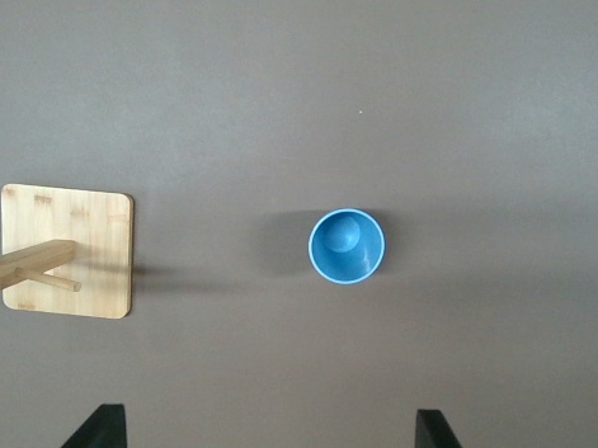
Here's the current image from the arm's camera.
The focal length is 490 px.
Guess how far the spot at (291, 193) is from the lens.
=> Approximately 24.0 in.
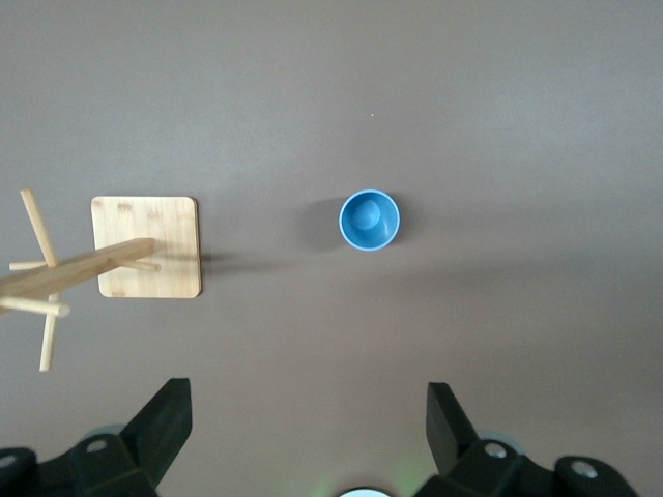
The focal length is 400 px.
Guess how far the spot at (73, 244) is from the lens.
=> Approximately 24.9 in.
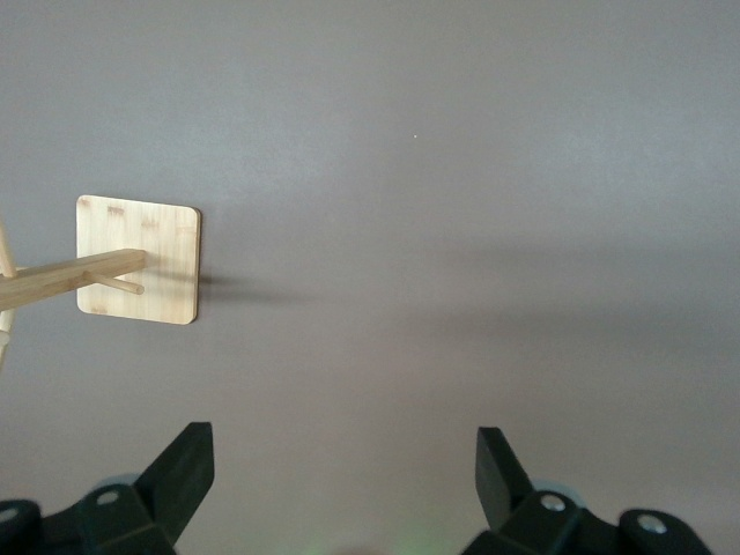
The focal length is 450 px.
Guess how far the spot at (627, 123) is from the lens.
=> Approximately 22.3 in.
